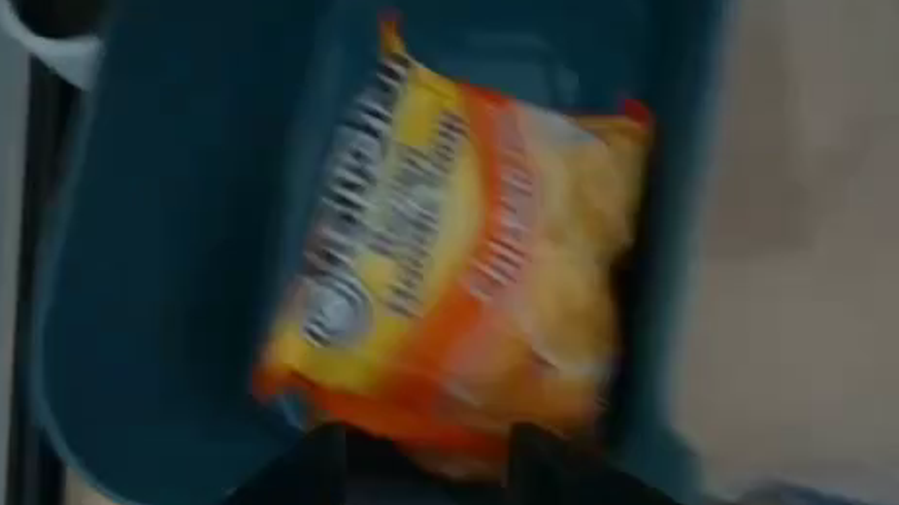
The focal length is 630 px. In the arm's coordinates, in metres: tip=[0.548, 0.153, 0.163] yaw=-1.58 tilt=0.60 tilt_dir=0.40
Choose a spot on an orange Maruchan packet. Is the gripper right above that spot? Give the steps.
Orange Maruchan packet: pixel (443, 338)
Spot straight below the gripper: (508, 464)
Gap right in the picture ≈ -0.012 m
Gap up in the picture ≈ 0.037 m
Picture right, in the arm's axes = (cos(yaw), sin(yaw)) = (cos(-1.58), sin(-1.58)) = (-0.009, -1.000)
Picture up, in the arm's axes = (-sin(yaw), cos(yaw)) = (1.000, -0.009)
Move = gap right * picture right + gap up * picture up = -0.012 * (-0.009, -1.000) + 0.037 * (1.000, -0.009) = (0.037, 0.012) m
Target = tip + move = (0.548, 0.153) + (0.037, 0.012) = (0.585, 0.165) m
Length of the move = sqrt(0.037^2 + 0.012^2) = 0.039 m
Lined up (within 0.02 m)? 0.039 >= 0.02, so no
